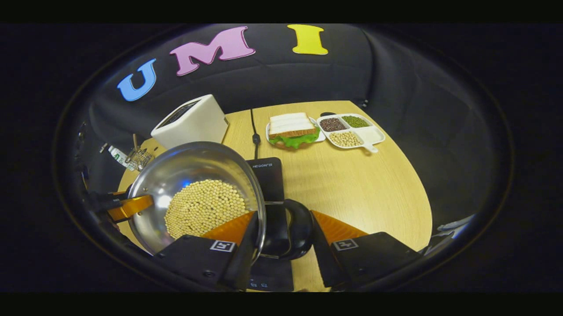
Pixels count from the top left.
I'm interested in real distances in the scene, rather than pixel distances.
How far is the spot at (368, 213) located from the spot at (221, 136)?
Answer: ~391 mm
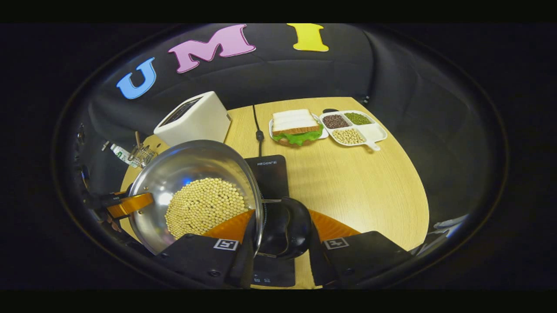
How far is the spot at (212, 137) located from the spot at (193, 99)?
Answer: ~166 mm
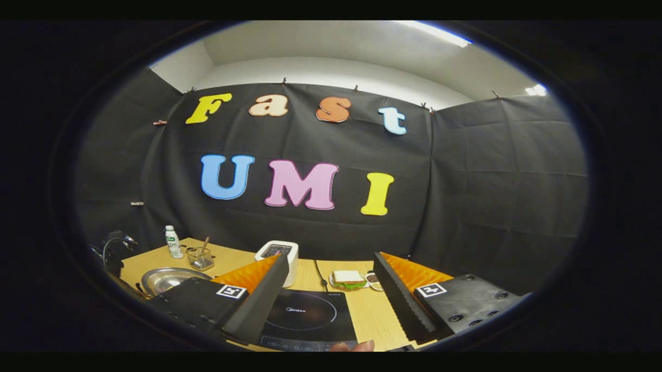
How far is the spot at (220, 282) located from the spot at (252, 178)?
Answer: ~795 mm
